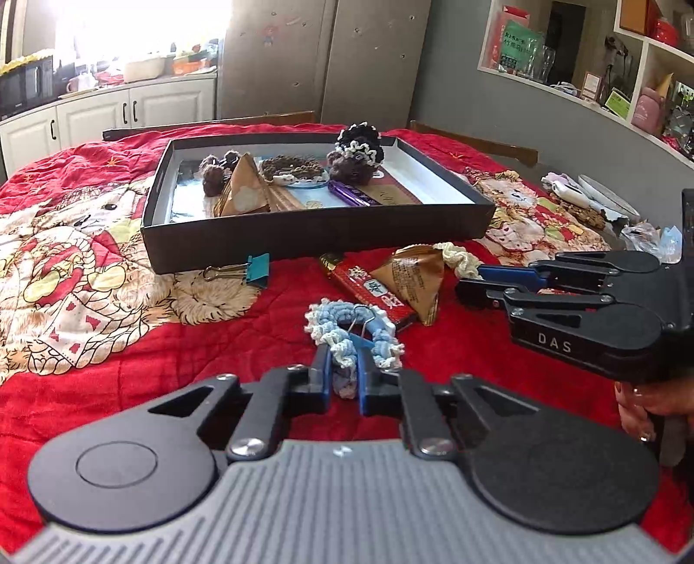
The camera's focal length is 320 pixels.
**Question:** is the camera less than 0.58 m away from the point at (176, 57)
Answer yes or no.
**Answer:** no

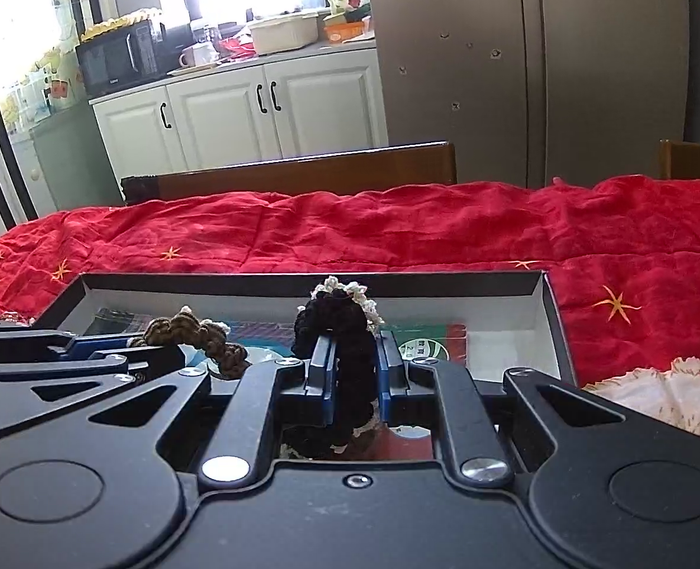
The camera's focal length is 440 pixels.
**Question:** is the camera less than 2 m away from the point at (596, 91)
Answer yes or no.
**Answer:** yes

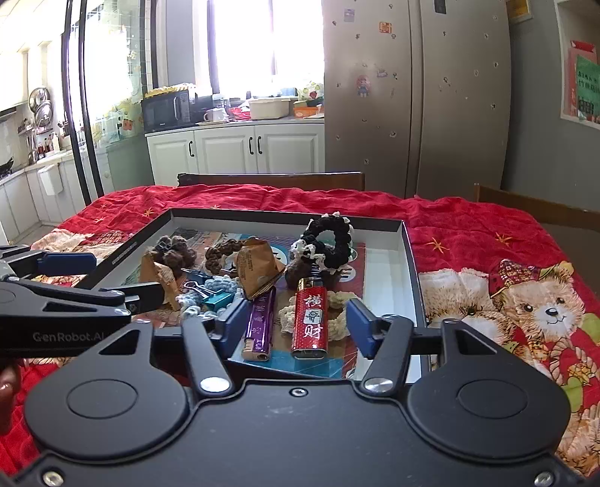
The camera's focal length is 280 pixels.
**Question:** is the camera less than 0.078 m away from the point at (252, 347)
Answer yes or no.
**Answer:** no

